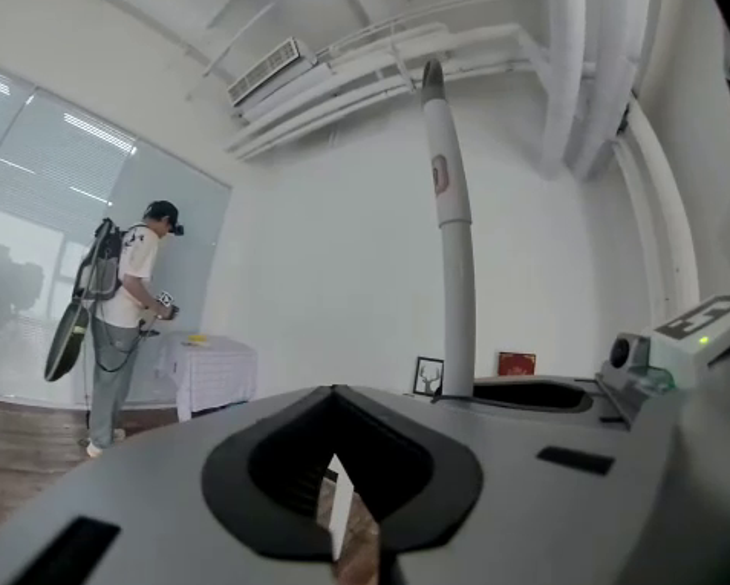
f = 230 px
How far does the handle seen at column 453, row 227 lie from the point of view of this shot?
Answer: Estimated at 13.3 centimetres.
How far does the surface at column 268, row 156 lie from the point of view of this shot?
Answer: Estimated at 238.2 centimetres.
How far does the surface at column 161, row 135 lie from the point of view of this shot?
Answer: Estimated at 132.3 centimetres.
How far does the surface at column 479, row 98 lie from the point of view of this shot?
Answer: Estimated at 130.2 centimetres.
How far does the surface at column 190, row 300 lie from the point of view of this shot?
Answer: Estimated at 182.4 centimetres.
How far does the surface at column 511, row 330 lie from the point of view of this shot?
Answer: Estimated at 108.9 centimetres.
